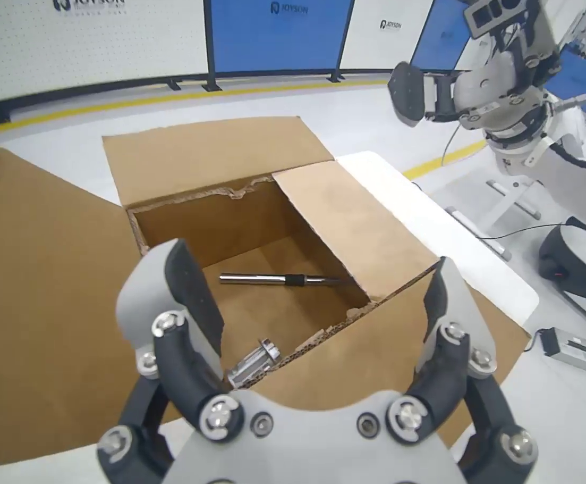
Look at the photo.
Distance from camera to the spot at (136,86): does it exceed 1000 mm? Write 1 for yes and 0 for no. 1
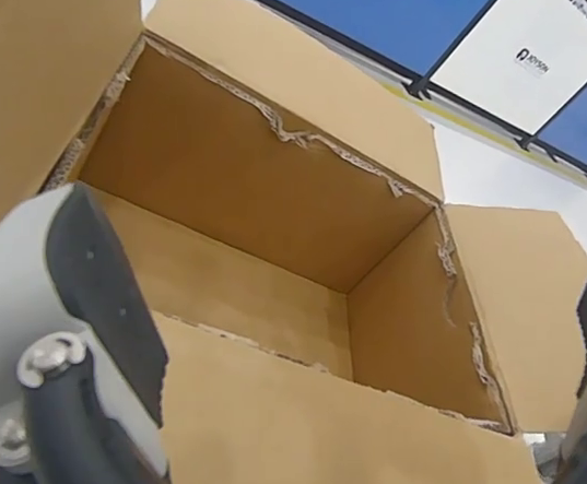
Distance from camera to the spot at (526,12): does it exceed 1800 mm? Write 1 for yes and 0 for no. 1
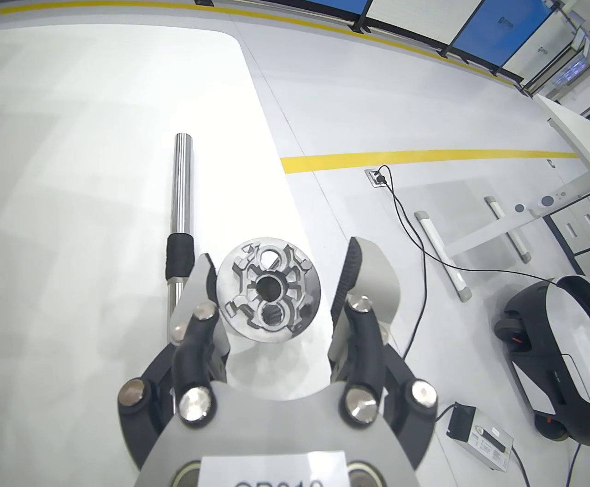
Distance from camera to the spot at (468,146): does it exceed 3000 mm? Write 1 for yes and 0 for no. 0
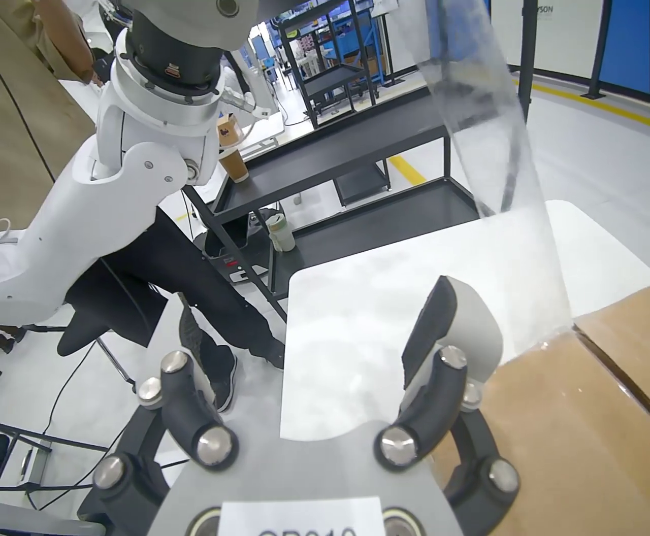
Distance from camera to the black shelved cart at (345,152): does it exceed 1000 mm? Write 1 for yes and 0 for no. 0
